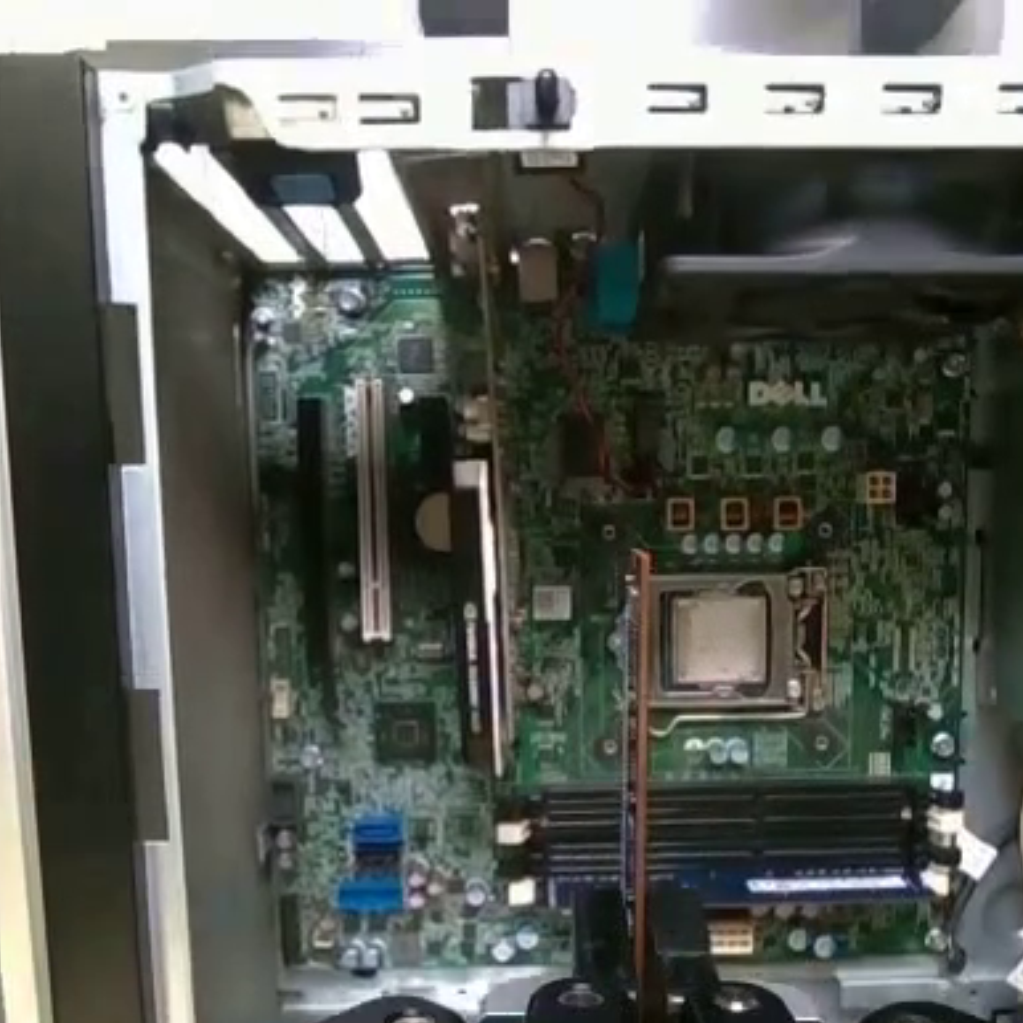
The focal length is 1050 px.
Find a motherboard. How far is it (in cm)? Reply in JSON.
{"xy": [473, 475], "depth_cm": 29.4}
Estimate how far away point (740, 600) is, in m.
0.363
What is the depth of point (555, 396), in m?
0.358
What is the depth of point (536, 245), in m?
0.322
